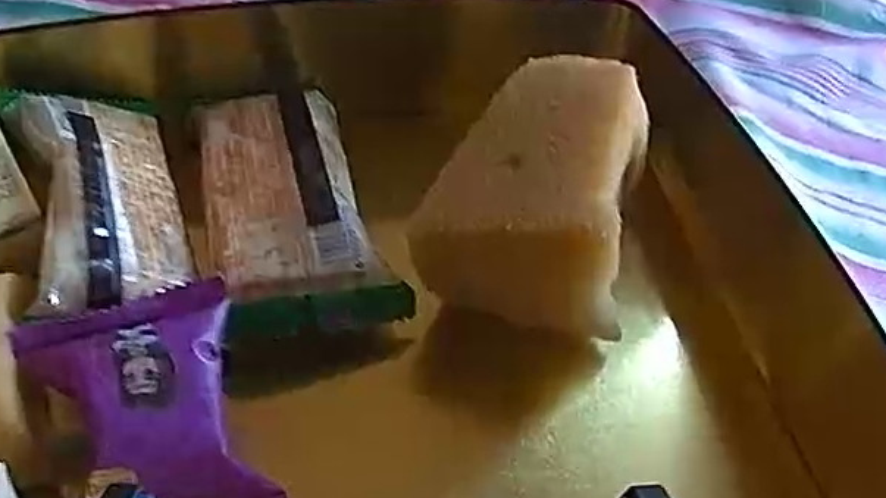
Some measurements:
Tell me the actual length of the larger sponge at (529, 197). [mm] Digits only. 82
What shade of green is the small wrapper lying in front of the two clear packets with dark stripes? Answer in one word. Purple
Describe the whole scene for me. A shiny gold tray rests on a striped, multicoloured cloth. Inside it are a pale yellow, sponge-like block on the right and several wrapped packets on the left. Light reflects off the bottom of the tray near the block.
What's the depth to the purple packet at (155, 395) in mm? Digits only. 208
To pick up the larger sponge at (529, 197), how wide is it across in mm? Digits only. 52
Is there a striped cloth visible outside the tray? Yes, a striped cloth can be seen outside the tray.
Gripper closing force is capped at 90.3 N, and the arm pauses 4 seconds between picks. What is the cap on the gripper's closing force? The gripper's closing force is capped at 90.3 N.
